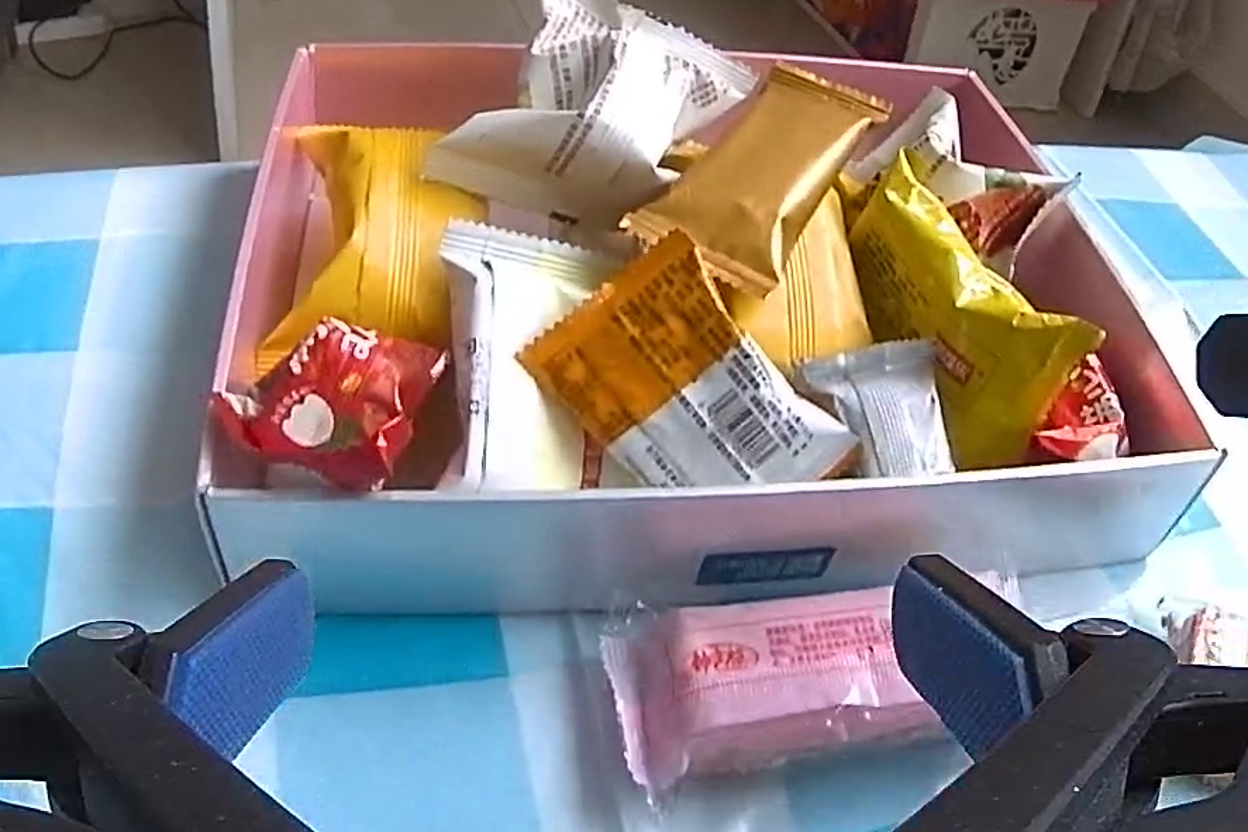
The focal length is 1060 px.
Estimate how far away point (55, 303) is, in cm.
29.7
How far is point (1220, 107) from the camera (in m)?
1.08
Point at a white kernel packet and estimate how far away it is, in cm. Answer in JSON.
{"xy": [514, 283], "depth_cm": 25.8}
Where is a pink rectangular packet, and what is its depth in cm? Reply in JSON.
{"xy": [717, 690], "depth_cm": 21.1}
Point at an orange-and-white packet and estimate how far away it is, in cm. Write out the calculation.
Location: (655, 366)
Edge pixels: (617, 462), (757, 345)
Apparent size = √((757 − 617)² + (462 − 345)²) = 182 px
Real size ≈ 4.3 cm
Distance from the camera = focal length × real size / apparent size = 1060 × 4.3 / 182 = 25.0 cm
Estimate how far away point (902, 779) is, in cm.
21.9
